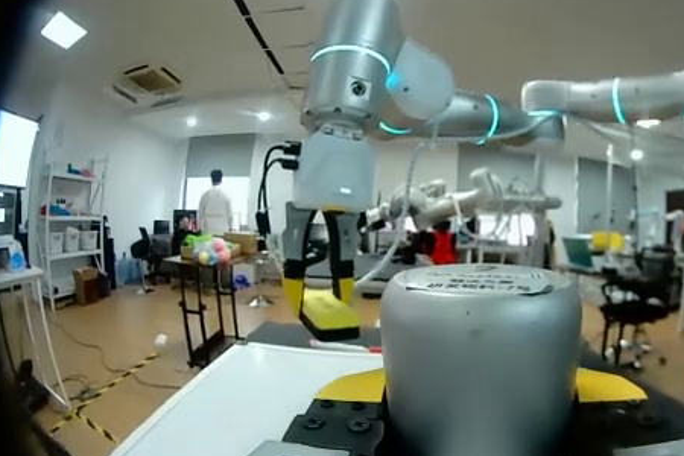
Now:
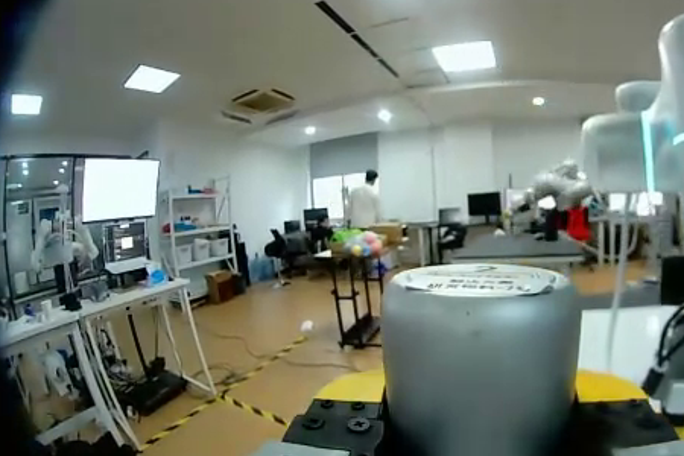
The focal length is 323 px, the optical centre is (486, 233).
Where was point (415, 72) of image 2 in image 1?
[299, 71]
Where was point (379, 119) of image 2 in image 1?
[258, 119]
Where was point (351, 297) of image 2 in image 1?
[199, 311]
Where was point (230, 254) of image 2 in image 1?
[98, 250]
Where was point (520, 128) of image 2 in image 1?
[397, 146]
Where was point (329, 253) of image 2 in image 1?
[179, 258]
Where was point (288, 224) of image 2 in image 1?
[157, 223]
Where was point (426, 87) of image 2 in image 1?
[306, 90]
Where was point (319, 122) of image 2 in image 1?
[201, 113]
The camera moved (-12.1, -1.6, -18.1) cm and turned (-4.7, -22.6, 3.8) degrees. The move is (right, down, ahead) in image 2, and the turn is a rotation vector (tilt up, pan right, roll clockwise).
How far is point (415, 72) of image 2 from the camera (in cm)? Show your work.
Same point in image 1: (299, 71)
Lens distortion: too large to triangulate
Depth: about 335.4 cm
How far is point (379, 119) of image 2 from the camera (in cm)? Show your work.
Same point in image 1: (258, 119)
Lens distortion: too large to triangulate
Depth: about 454.9 cm
